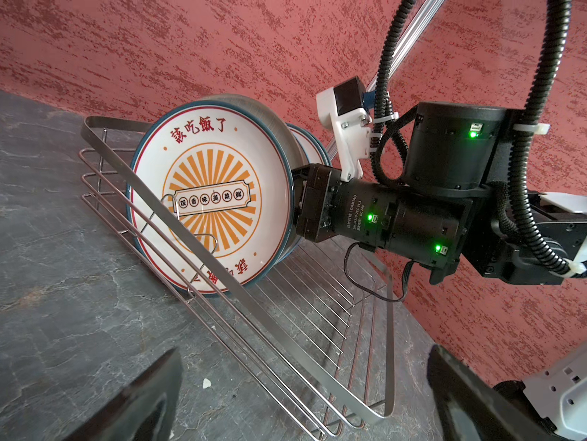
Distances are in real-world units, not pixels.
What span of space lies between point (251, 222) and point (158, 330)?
0.462 feet

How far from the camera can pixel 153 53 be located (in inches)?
18.40

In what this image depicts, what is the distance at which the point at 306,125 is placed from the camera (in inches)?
31.68

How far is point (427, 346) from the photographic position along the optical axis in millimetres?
595

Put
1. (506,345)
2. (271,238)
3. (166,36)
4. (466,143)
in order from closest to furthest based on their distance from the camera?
(466,143) < (271,238) < (166,36) < (506,345)

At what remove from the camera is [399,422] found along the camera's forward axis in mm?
367

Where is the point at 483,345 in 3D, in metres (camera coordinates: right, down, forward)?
(0.505, 0.309, 0.634)

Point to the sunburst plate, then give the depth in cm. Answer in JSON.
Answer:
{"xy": [211, 199], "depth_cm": 29.1}

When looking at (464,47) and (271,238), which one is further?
(464,47)

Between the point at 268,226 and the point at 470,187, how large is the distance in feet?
0.608

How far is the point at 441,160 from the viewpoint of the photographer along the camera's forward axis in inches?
6.72

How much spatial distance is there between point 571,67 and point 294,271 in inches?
31.19

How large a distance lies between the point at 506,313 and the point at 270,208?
2.302 feet

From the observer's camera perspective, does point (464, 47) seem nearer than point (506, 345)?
No

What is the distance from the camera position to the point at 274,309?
382 millimetres

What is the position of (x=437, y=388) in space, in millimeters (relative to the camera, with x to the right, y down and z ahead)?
(52, 56, 86)

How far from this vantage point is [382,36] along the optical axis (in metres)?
0.733

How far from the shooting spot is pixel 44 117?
0.392 metres
